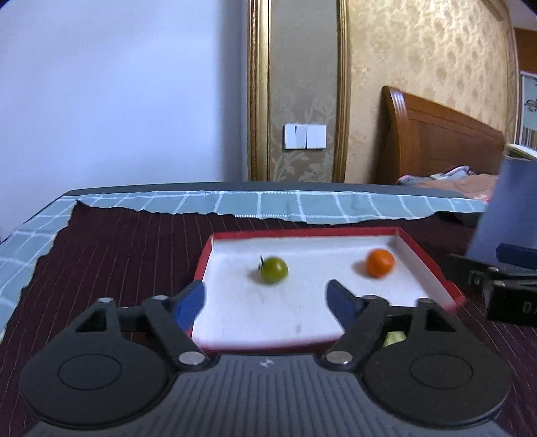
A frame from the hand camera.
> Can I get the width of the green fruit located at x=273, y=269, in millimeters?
Just about 36 millimeters.
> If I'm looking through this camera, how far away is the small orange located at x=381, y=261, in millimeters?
The depth is 316 millimeters.
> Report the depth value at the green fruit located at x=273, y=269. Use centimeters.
I'd say 31.0 centimeters.
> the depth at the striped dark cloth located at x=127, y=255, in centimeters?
36.7 centimeters, roughly.
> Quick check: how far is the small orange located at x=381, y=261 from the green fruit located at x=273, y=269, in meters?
Estimated: 0.149 meters.
